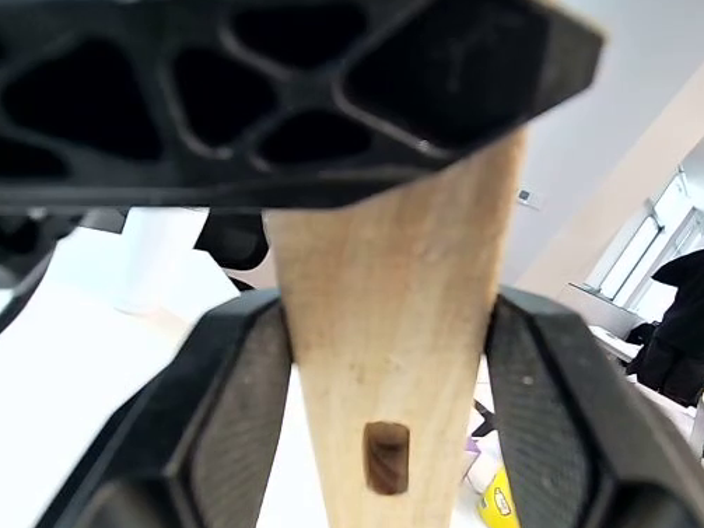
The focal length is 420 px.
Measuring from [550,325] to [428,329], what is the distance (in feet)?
0.073

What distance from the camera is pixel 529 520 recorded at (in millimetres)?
68

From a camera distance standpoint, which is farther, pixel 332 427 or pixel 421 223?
pixel 332 427

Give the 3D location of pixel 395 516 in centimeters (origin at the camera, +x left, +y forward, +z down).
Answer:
(-1.1, 10.9, 6.6)

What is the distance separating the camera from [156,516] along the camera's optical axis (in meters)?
0.056

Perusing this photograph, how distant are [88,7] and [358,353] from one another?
0.216ft

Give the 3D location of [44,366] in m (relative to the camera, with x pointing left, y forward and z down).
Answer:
(0.314, 0.451, 0.105)

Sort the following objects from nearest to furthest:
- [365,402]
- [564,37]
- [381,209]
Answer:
[564,37], [381,209], [365,402]

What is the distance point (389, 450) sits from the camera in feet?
0.321

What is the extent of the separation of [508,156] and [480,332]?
3.4cm

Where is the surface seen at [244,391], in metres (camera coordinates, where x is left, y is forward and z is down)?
(0.017, 0.068, 0.020)

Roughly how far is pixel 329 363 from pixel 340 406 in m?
0.012

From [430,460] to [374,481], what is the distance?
0.050ft

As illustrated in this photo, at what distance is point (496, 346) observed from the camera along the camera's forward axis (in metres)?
0.083

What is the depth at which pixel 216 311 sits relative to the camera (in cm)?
7.9

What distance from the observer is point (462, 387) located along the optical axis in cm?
8.8

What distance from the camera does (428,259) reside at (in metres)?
0.074

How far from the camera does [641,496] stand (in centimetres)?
4.9

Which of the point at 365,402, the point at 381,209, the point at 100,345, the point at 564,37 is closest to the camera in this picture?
the point at 564,37

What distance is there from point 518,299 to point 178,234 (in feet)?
1.786

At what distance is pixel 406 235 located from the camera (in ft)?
0.237

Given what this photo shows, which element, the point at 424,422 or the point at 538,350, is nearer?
the point at 538,350
